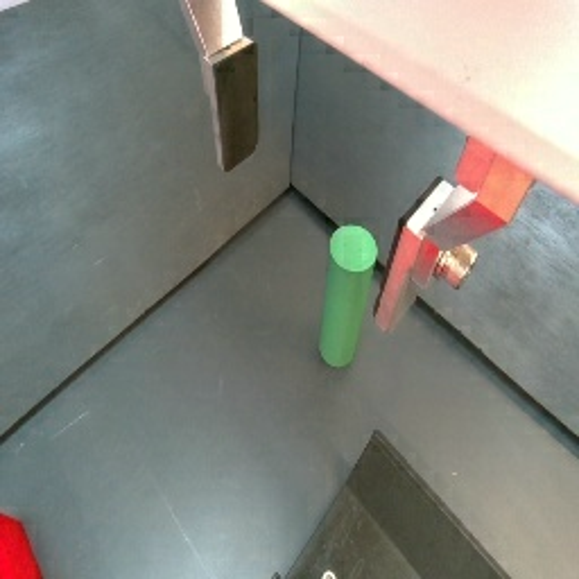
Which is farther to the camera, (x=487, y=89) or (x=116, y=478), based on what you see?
(x=116, y=478)

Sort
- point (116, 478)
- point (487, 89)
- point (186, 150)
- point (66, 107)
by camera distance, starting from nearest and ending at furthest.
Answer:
point (487, 89)
point (116, 478)
point (66, 107)
point (186, 150)

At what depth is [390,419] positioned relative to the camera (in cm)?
28.9

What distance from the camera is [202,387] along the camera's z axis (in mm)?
303

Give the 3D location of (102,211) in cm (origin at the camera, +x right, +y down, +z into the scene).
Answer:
(-15.7, -5.3, 30.7)

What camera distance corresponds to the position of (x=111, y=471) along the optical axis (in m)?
0.271

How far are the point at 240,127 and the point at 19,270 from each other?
9.63 inches

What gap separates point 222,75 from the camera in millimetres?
122

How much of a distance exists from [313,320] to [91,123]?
23.3cm

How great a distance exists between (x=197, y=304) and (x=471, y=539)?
258mm

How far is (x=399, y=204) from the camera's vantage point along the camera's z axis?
0.343m

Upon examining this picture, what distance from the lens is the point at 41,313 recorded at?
0.943 ft

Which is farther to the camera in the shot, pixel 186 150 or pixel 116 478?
pixel 186 150

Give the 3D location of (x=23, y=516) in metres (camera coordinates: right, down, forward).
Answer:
(-0.189, 0.123, 0.257)

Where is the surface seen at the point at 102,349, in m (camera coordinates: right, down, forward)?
(-0.163, 0.039, 0.319)

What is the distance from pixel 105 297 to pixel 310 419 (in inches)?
7.72

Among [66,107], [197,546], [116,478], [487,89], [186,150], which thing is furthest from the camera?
[186,150]

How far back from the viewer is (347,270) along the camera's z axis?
0.233m

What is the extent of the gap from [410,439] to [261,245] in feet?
0.659

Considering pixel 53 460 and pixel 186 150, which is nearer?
pixel 53 460

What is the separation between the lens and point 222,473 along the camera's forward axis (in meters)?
0.270

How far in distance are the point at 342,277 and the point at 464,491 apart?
0.156 meters

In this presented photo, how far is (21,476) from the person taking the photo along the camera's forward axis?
269 mm
